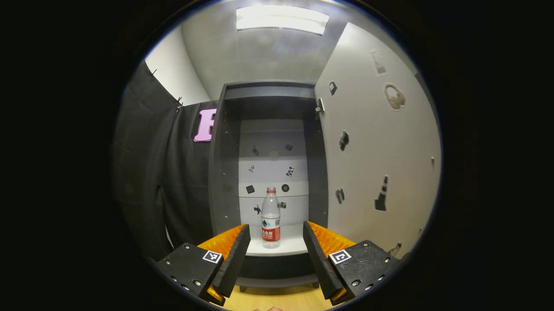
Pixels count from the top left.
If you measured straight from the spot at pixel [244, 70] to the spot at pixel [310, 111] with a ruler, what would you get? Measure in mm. 2492 millimeters
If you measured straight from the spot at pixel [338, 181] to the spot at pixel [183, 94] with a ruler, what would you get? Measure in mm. 2806 millimeters
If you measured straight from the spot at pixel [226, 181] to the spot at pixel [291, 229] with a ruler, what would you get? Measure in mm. 373 millimeters
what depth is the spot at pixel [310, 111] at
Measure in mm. 569 millimeters
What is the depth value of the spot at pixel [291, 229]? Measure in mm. 539 millimeters
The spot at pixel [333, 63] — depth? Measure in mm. 279 millimeters
